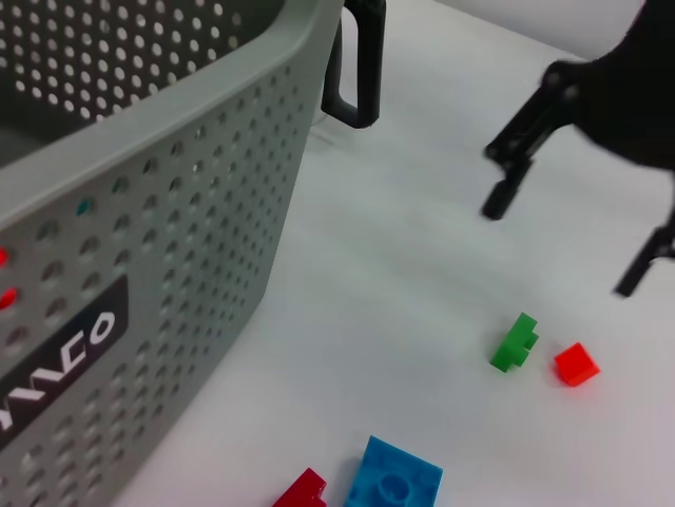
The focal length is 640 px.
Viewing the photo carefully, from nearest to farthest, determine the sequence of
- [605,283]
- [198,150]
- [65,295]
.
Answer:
[65,295], [198,150], [605,283]

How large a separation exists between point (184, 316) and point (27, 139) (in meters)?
0.22

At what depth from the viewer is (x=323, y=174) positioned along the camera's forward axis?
419mm

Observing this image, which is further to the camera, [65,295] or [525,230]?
[525,230]

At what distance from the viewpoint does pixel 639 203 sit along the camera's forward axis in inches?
19.31

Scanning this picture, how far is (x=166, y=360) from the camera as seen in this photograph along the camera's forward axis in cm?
20.1

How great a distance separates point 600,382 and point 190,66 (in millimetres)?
256

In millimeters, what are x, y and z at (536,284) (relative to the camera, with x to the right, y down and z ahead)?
(122, 16, 383)

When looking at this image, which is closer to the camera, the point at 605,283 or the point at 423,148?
the point at 605,283

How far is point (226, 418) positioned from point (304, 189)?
17.7cm

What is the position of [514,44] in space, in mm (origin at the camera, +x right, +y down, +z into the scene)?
(197, -228, 695)

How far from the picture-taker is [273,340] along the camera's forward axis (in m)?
0.30

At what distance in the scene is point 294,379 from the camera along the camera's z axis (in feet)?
0.94

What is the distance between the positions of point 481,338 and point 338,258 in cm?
8.8

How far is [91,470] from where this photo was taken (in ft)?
0.60

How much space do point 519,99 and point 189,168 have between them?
0.49 m

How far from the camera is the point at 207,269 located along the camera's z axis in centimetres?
20.2

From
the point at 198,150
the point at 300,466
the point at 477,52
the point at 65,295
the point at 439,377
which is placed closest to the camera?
the point at 65,295

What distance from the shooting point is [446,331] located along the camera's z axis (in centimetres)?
33.4

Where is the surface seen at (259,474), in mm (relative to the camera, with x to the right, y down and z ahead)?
(-27, 84, 249)

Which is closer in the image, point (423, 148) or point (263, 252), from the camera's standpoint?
point (263, 252)

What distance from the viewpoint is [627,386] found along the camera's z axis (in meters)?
0.34

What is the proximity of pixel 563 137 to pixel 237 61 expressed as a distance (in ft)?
1.48
